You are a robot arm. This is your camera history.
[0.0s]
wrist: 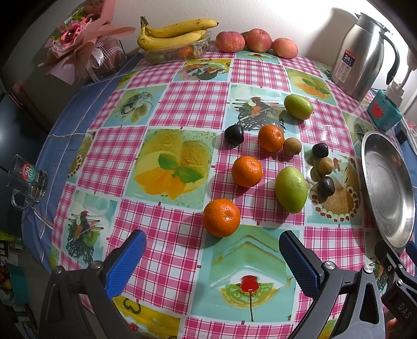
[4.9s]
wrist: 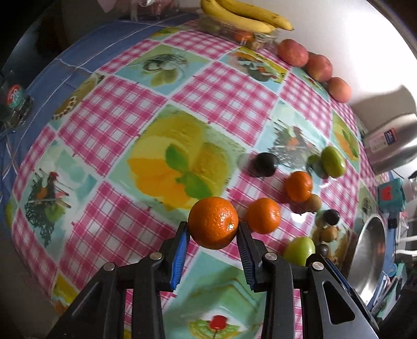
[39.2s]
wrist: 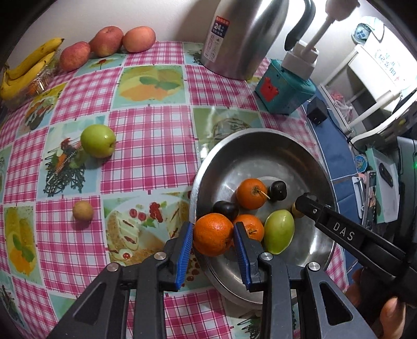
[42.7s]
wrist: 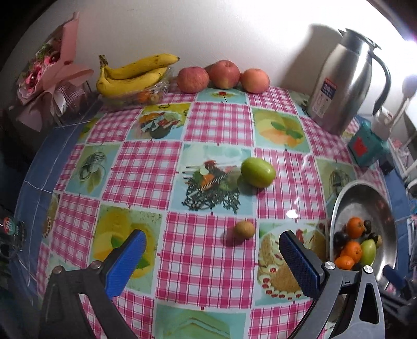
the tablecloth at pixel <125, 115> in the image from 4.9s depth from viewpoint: 16.2 centimetres
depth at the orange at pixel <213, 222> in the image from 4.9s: 10.3 centimetres
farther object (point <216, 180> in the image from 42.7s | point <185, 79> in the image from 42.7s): point <185, 79> in the image from 42.7s
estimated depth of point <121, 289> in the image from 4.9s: 6.1 centimetres
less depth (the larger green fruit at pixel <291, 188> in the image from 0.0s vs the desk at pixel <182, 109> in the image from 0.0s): the larger green fruit
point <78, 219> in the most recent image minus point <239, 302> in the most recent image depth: 4.6 centimetres
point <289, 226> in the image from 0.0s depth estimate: 17.0 centimetres
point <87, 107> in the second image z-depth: 15.3 centimetres
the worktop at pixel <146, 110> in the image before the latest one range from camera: 19.5 centimetres
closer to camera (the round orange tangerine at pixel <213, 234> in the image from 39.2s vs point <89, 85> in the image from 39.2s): the round orange tangerine at pixel <213, 234> in the image from 39.2s
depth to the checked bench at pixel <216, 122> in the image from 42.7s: 28.4 centimetres
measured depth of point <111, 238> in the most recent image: 19.1 centimetres
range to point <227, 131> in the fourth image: 27.5 centimetres
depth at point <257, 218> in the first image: 17.7 centimetres
